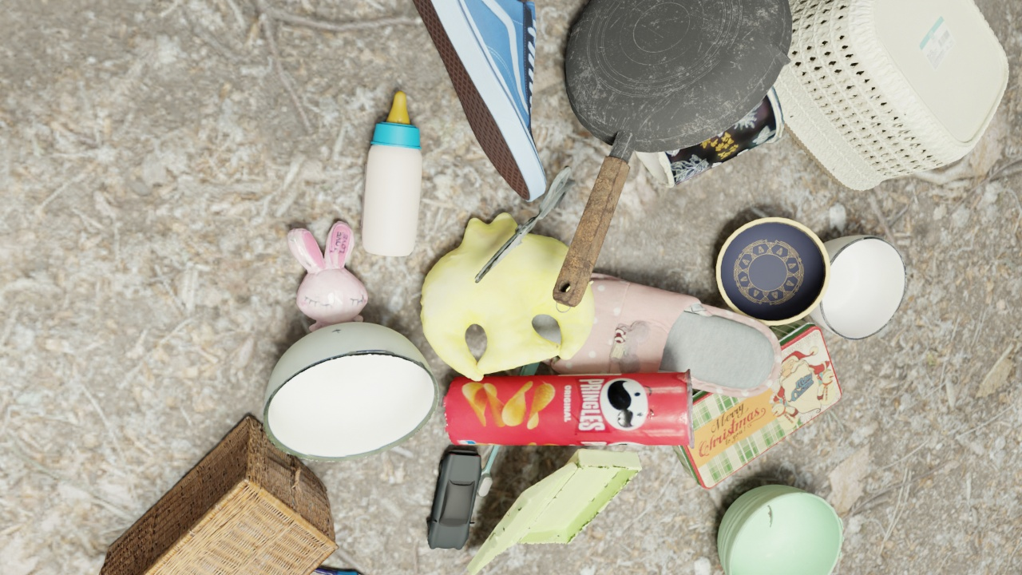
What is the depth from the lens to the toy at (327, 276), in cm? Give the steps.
Edges: (303, 228), (325, 327)
True size across the view ≈ 9.2 cm
Size in the image = √((325 − 303)² + (327 − 228)²) = 101 px
Focal length ≈ 730 px
Depth = focal length × true size ÷ size in the image = 730 × 9.2 ÷ 101 = 66.5 cm
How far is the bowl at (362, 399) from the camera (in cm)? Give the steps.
Edges: (264, 393), (438, 392)
True size across the view ≈ 15.9 cm
Size in the image = √((438 − 264)² + (393 − 392)²) = 174 px
Depth = focal length × true size ÷ size in the image = 730 × 15.9 ÷ 174 = 66.7 cm
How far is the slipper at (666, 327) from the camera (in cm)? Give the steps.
Edges: (555, 360), (768, 388)
True size across the view ≈ 21.7 cm
Size in the image = √((768 − 555)² + (388 − 360)²) = 215 px
Depth = focal length × true size ÷ size in the image = 730 × 21.7 ÷ 215 = 73.7 cm
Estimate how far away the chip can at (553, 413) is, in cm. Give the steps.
Edges: (445, 408), (691, 408)
True size across the view ≈ 23.5 cm
Size in the image = 691 − 445 = 246 px
Depth = focal length × true size ÷ size in the image = 730 × 23.5 ÷ 246 = 69.7 cm
